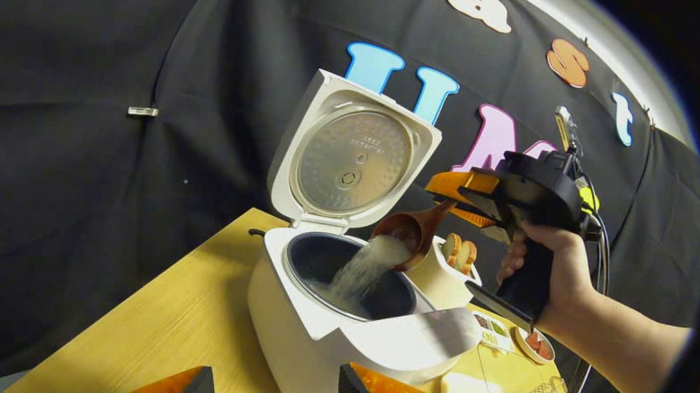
How far does pixel (170, 105) lie from the point of view of this shot?
69.3 centimeters
Pixel (153, 221) vs pixel (246, 290): how much deeper into the scene is the first?
28.5 centimeters
As seen in the photo, which lies farther from the camera: pixel (240, 258) or pixel (317, 192)?
Pixel (240, 258)
which of pixel (270, 134) and pixel (47, 133) does the camera see from farther away
Pixel (270, 134)
Not the pixel distance, the real one: how far is pixel (270, 134) from pixel (153, 221)?
48.1 centimeters
